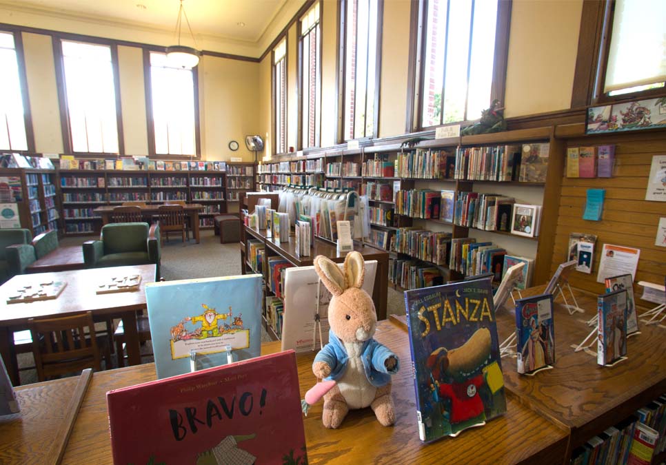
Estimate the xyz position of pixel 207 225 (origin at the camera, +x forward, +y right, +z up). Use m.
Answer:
(9.52, -3.64, 0.20)

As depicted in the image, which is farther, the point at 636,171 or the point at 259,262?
the point at 259,262

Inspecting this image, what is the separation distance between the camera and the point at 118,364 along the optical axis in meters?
2.37

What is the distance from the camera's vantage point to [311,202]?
2873 millimetres

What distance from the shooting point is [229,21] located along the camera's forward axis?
336 inches

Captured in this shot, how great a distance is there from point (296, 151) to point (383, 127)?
3678mm

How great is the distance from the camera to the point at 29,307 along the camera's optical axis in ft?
6.48

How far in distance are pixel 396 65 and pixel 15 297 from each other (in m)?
4.43

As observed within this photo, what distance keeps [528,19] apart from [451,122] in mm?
1110

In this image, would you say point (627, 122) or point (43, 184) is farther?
point (43, 184)

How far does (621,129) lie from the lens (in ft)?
6.62

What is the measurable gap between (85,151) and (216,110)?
11.7ft

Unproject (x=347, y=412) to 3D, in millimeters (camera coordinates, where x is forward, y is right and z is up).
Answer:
(907, 39, -501)

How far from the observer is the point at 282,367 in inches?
25.2

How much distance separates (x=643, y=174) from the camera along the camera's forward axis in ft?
6.57

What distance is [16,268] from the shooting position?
339 centimetres

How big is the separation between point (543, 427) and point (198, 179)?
9538 mm

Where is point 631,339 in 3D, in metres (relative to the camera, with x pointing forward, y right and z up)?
(1.42, 1.30, -0.47)

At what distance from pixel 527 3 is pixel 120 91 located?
9529 mm

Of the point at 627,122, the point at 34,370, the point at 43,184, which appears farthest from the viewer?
the point at 43,184

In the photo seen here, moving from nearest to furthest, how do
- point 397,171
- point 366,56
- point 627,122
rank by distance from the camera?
point 627,122 < point 397,171 < point 366,56

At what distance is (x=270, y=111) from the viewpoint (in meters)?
9.66
